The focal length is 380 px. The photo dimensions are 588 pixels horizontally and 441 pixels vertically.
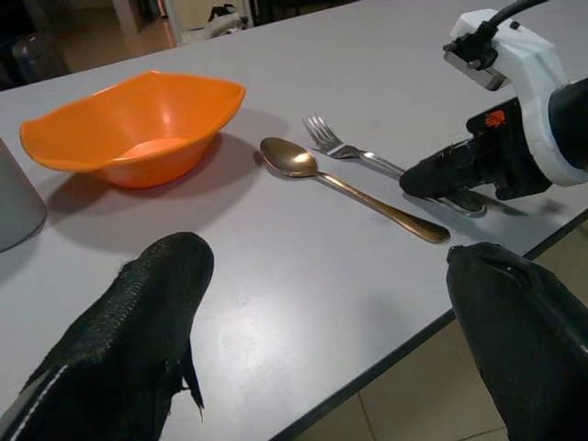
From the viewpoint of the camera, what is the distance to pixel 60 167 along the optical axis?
0.889 feet

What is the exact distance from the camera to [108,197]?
33.5 cm

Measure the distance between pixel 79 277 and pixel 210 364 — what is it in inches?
5.10

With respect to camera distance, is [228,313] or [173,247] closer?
[173,247]

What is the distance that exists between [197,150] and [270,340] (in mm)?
171

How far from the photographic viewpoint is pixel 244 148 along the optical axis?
1.231 ft

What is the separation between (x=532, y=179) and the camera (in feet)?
0.717

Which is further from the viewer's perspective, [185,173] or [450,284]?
[185,173]

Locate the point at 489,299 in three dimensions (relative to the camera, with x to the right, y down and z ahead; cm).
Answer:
(4.1, 1.6, 8.0)

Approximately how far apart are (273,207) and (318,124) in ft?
0.445

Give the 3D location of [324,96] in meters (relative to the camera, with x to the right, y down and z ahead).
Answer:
(0.033, -0.153, 0.447)

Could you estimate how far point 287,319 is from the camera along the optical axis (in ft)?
0.730

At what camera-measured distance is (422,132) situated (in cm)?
36.4

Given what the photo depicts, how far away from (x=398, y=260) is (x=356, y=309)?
0.048 metres

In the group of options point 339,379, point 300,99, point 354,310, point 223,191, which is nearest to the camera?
point 339,379

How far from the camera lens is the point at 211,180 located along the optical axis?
34.0cm

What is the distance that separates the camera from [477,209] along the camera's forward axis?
0.279m

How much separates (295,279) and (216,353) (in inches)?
2.62

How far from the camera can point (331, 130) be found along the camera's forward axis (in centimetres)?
38.3

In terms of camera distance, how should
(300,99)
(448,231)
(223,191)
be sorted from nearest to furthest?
(448,231) → (223,191) → (300,99)

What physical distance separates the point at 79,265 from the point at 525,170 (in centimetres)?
30.4

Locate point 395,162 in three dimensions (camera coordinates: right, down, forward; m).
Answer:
(0.087, -0.055, 0.332)

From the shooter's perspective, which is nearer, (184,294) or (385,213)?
(184,294)
